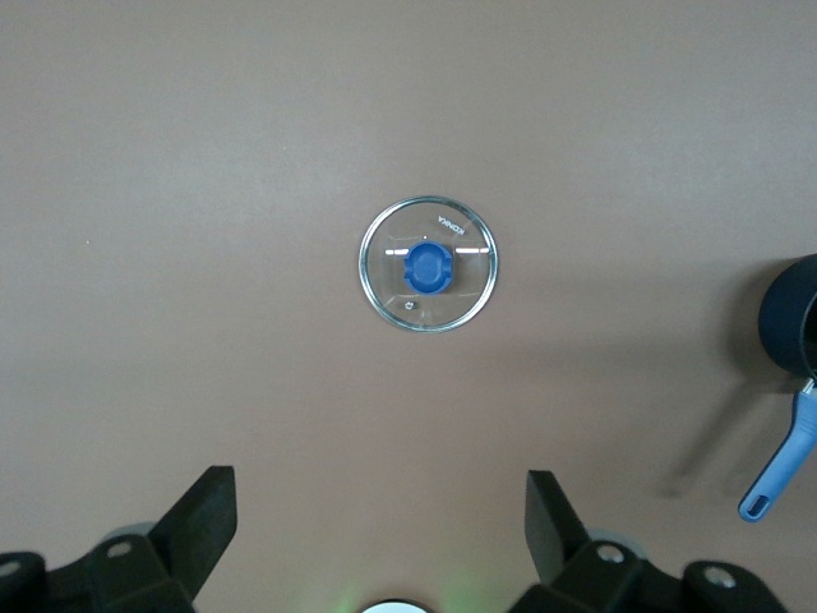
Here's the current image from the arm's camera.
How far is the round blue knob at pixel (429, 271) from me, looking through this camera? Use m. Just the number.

0.570

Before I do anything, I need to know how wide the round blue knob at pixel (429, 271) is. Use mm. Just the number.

55

